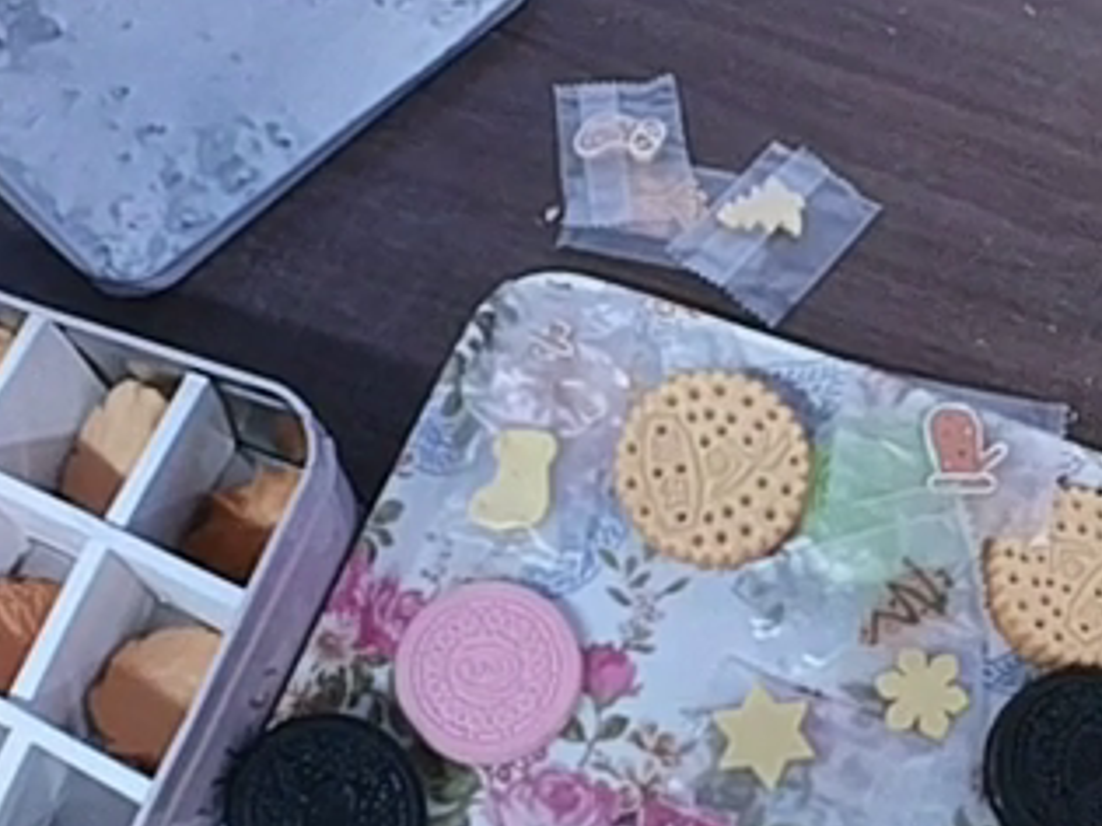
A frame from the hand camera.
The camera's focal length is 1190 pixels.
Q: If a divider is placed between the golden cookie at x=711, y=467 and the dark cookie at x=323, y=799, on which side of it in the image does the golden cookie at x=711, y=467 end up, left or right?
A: Right.
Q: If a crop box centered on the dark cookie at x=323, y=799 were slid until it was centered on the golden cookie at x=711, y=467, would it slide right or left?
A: Right.
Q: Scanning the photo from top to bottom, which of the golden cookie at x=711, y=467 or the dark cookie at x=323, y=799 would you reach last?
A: The dark cookie.
